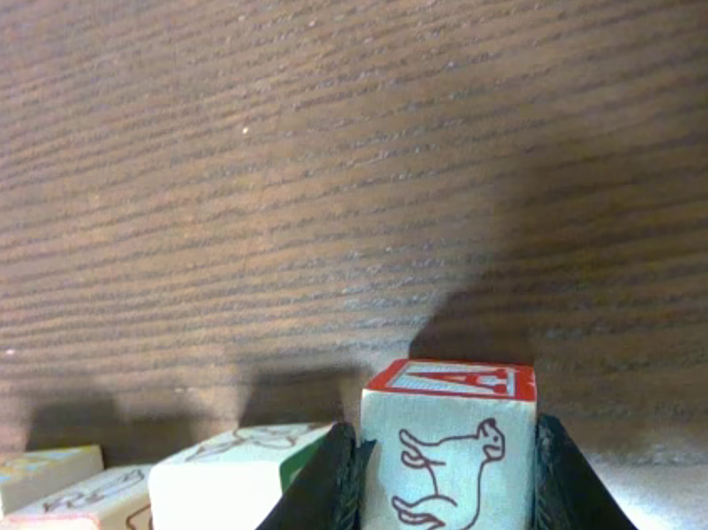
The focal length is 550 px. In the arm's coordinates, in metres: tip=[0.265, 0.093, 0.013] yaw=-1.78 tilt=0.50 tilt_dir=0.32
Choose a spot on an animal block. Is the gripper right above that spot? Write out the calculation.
Animal block: at (217, 487)
Spot straight below the gripper: (433, 469)
Gap right in the picture: about -0.043 m
Gap up in the picture: about -0.008 m
Picture right, in the arm's axes = (cos(yaw), sin(yaw)) = (cos(-1.78), sin(-1.78)) = (-0.208, -0.978)
Picture up, in the arm's axes = (-sin(yaw), cos(yaw)) = (0.978, -0.208)
Move = gap right * picture right + gap up * picture up = -0.043 * (-0.208, -0.978) + (-0.008) * (0.978, -0.208) = (0.001, 0.044) m
Goal = tip + move = (0.265, 0.093) + (0.001, 0.044) = (0.266, 0.137) m
Distance to move = sqrt(0.001^2 + 0.044^2) = 0.044 m
Lined up (within 0.02 m)? 0.044 >= 0.02, so no
